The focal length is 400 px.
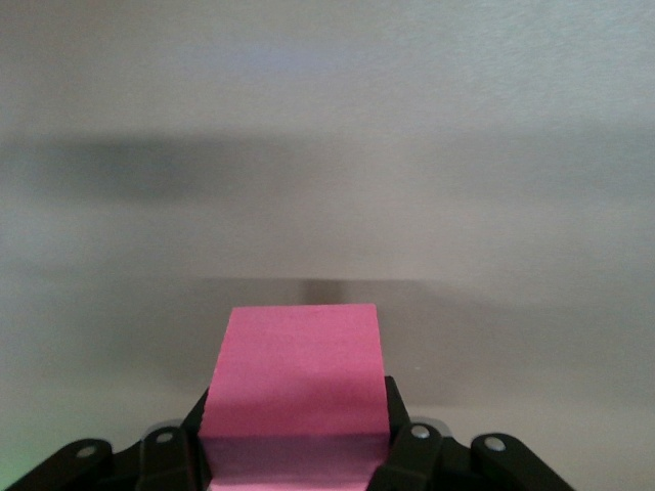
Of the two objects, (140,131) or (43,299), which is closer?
(140,131)

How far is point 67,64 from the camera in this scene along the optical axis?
0.18m

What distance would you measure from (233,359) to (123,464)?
4.2 centimetres

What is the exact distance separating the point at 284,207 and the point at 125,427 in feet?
0.64

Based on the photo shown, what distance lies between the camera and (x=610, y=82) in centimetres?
16.4

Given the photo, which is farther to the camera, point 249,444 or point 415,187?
point 415,187

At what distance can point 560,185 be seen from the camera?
0.18 m

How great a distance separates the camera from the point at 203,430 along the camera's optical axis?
119 mm

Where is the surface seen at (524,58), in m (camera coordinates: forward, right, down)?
(0.164, 0.082, -0.079)

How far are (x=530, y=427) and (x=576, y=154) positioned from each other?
0.517 ft

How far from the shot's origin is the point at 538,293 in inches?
7.92

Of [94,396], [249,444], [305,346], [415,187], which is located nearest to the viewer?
[249,444]

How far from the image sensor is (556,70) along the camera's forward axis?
165mm

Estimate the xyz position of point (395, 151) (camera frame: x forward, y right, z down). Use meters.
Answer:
(0.184, 0.030, -0.044)

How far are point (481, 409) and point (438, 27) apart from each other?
0.20 meters

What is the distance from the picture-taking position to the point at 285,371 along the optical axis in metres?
0.13

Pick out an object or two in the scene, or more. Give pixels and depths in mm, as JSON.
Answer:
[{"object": "pink-looking block", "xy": [298, 393], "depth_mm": 120}]

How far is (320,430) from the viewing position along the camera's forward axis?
0.11m
